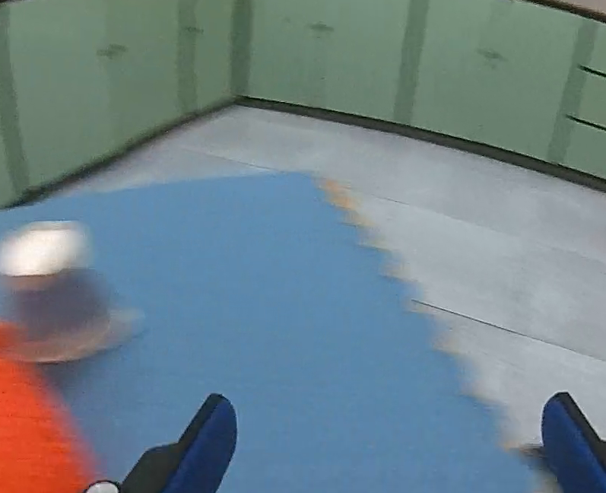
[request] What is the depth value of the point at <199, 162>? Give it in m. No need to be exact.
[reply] 1.85 meters
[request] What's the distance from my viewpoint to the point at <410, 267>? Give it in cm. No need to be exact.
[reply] 124 centimeters
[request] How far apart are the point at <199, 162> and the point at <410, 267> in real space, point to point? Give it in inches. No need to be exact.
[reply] 40 inches
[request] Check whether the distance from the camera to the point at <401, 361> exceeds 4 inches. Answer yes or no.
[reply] Yes
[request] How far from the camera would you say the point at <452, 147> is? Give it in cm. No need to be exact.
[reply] 206 centimeters
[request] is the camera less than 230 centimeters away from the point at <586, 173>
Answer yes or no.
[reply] Yes
